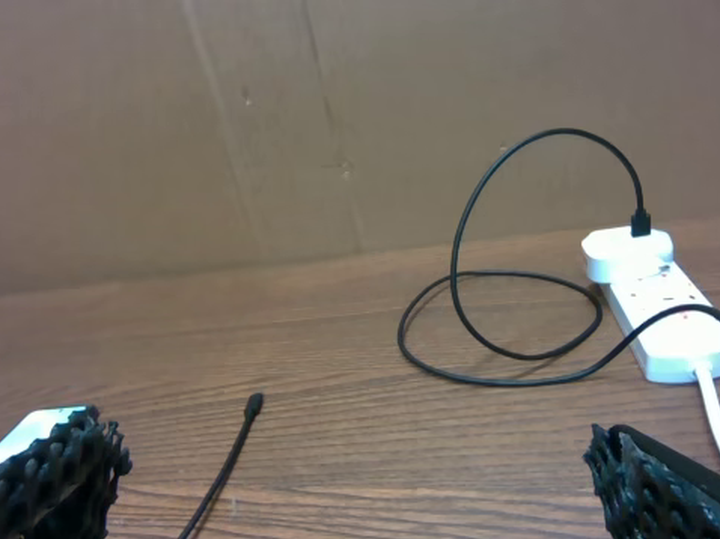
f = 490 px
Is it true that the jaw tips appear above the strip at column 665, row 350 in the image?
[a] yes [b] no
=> [b]
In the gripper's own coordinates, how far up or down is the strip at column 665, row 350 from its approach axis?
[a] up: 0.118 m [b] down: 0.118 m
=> [b]
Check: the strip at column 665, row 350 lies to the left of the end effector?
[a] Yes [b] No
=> [b]
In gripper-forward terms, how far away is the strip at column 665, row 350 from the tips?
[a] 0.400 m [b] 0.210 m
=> [b]
